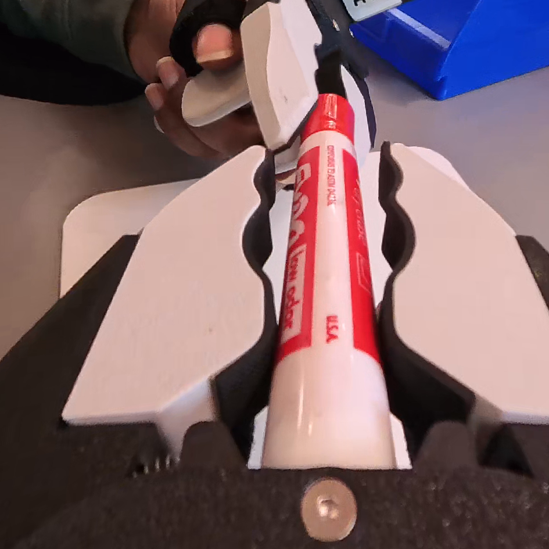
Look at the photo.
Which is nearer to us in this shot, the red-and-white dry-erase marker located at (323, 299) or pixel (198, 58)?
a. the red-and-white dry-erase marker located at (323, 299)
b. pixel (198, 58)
a.
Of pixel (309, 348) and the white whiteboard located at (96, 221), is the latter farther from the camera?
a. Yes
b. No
a.
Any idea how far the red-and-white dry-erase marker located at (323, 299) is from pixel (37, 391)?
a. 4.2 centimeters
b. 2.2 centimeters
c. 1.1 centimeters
a.
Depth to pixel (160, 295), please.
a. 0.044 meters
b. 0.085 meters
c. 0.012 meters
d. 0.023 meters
b.
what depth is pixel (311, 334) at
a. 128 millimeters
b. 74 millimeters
b.
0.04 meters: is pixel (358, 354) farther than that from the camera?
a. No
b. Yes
b.
